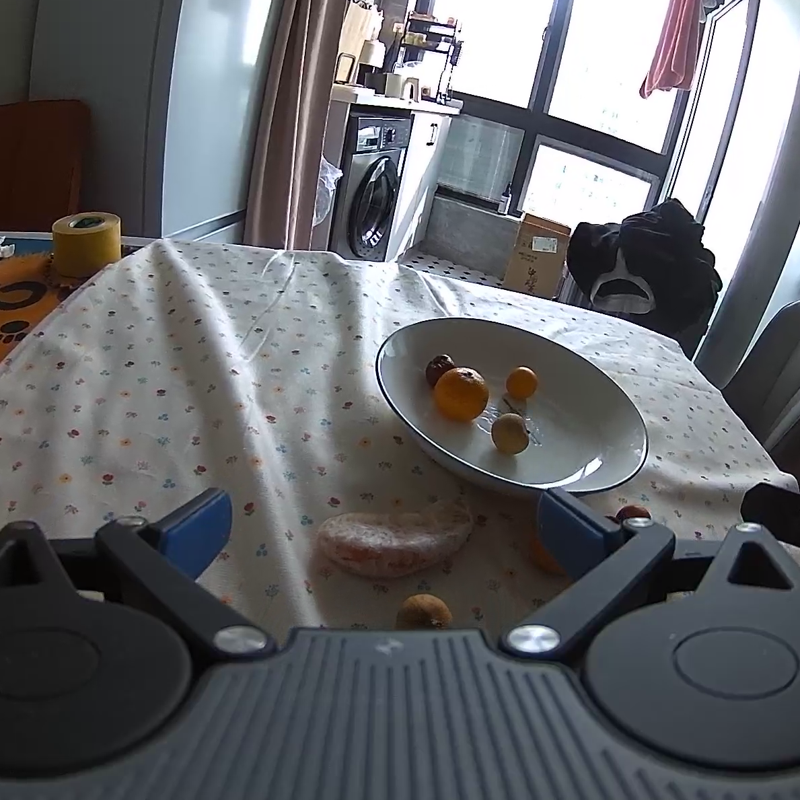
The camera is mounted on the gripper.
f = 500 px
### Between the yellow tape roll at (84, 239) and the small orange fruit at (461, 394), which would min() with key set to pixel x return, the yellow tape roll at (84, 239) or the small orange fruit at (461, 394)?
The yellow tape roll.

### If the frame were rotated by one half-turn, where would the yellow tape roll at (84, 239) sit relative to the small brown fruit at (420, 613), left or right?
Right.

